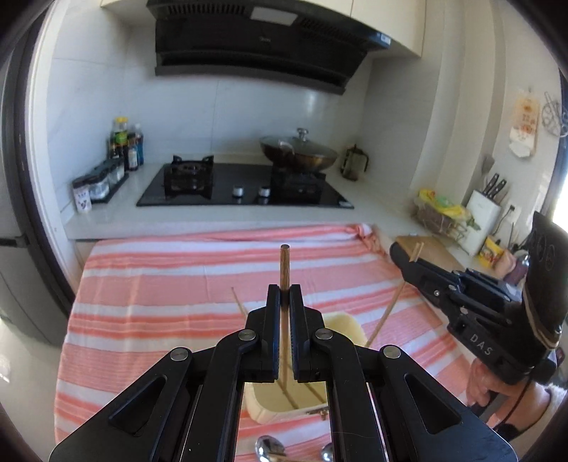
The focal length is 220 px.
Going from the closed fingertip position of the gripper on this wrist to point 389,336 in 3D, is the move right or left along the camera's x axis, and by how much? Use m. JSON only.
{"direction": "right", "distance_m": 0.240}

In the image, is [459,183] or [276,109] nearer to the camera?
[459,183]

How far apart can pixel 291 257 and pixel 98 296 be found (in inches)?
19.89

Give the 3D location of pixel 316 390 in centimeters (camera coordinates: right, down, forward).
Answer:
(5.4, 24.3, 27.8)

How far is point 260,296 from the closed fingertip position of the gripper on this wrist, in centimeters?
34.9

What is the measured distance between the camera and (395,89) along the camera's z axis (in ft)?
2.578

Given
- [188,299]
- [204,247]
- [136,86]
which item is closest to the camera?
[188,299]

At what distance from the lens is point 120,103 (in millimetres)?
680

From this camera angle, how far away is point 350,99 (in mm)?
1006

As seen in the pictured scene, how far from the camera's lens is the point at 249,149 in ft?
3.446

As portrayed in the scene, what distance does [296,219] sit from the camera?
657mm

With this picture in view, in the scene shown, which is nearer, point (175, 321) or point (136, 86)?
point (175, 321)

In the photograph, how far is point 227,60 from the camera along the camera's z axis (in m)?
0.686

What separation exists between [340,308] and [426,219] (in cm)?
60.4

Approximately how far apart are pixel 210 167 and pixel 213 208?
25.5cm

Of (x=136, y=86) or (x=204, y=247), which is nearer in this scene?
(x=204, y=247)

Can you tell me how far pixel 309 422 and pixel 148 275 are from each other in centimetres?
44.5

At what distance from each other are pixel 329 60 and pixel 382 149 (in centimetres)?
50.4

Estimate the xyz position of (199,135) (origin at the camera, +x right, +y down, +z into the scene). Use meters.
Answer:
(-0.403, -0.483, 0.939)

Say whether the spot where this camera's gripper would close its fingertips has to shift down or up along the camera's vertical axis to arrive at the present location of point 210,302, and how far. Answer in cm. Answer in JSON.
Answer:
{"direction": "down", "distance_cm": 10.4}

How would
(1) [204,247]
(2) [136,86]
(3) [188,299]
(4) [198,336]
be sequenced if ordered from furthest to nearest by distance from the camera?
(2) [136,86] > (1) [204,247] > (3) [188,299] > (4) [198,336]

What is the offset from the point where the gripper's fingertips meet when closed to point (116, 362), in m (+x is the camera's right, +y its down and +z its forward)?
(-0.290, 0.189, 0.122)

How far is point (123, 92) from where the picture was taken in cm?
66.4

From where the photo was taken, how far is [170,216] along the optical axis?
1.818ft

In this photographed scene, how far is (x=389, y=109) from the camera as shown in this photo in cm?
85.9

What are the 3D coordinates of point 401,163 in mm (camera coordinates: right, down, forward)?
(537, -322, 844)

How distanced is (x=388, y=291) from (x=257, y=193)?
20.78 inches
